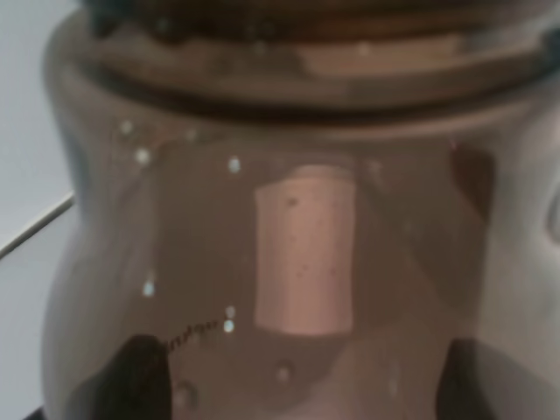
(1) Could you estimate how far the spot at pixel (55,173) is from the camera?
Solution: 347 mm
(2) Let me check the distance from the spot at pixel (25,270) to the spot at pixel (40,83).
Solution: 123 mm
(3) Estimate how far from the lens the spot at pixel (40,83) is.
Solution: 350 mm
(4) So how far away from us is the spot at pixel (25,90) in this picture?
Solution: 348 mm
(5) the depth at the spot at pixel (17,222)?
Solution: 337 mm
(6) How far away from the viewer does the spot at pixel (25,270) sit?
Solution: 316 mm
